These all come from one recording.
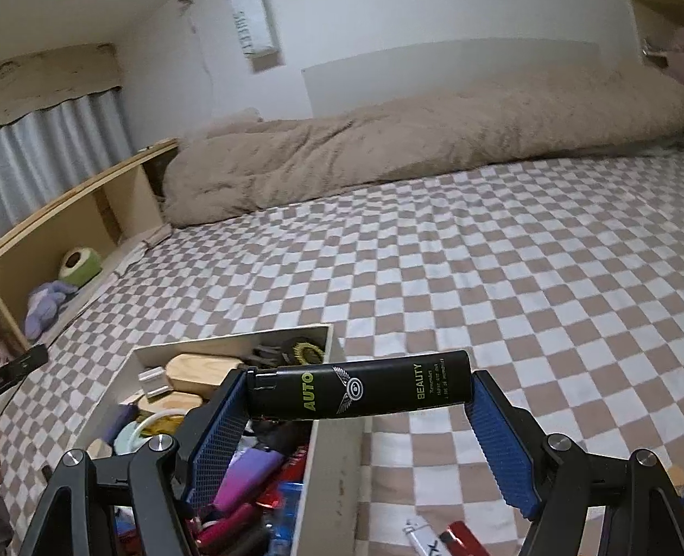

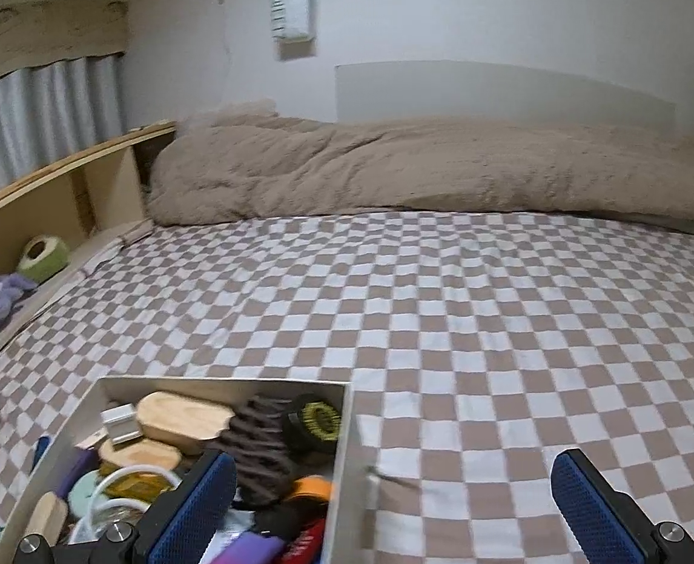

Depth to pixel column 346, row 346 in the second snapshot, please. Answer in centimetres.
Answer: 47.4
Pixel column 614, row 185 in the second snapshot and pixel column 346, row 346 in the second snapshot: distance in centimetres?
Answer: 76.1
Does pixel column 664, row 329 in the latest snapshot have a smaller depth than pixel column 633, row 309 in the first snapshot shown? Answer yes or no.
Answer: no
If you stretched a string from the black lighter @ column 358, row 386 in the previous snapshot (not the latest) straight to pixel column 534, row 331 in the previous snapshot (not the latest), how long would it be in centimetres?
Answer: 32.9
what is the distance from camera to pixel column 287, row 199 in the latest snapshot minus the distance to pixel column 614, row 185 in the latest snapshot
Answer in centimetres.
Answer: 24.6
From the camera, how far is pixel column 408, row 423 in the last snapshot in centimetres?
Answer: 34.8
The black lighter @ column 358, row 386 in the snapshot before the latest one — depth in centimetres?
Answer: 10.4
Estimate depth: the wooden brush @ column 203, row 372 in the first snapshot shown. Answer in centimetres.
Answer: 30.5
